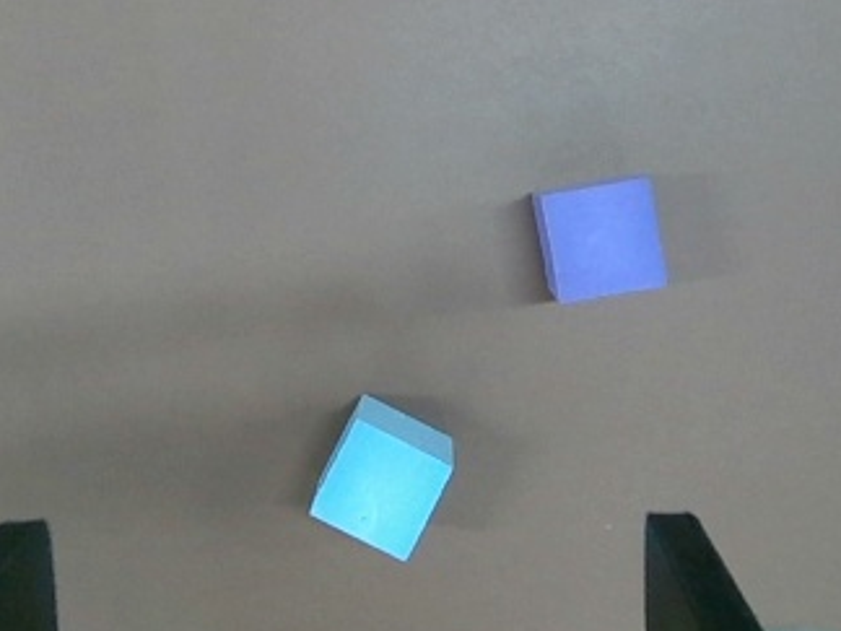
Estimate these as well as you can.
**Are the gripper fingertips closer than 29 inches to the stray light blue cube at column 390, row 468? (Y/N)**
Y.

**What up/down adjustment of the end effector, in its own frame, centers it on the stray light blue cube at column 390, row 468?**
Down: 5.8 inches.

